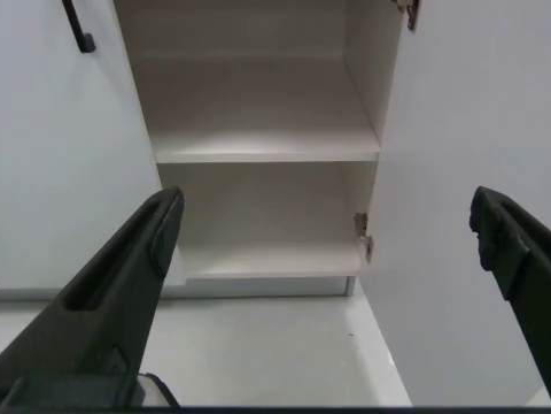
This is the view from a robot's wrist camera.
Guess how far point x=7, y=327 is from the lens.
=> 85.8 centimetres
What's the distance between point x=211, y=128 and point x=133, y=179?
=> 15.8 centimetres
Quick one: depth of point x=211, y=128?
=> 67.5 centimetres
